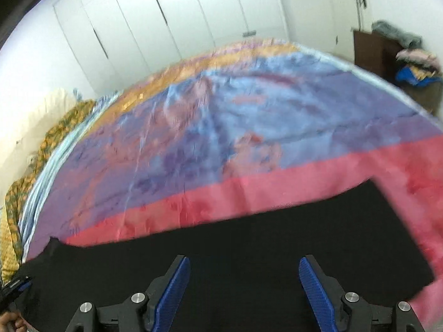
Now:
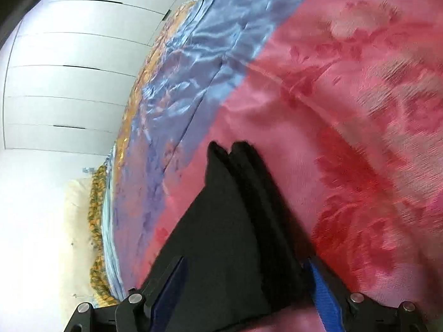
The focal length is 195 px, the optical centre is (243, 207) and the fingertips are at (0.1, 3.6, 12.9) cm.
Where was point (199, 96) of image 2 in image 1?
[324, 126]
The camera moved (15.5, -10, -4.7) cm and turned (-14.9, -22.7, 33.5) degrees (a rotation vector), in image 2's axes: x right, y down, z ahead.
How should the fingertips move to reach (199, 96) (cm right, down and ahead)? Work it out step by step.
In image 1: (324, 126)
Lens distortion: too large to triangulate
Estimated depth ≈ 21.9 cm
Right of the camera ≈ -5.7 cm
Down from the camera ≈ -14.4 cm
From the fingertips = (right, down, depth) - fingertips = (-5.7, -14.4, 21.9) - (0.1, 3.6, 12.9) = (-5.8, -18.0, 9.0) cm
Between the fingers? no
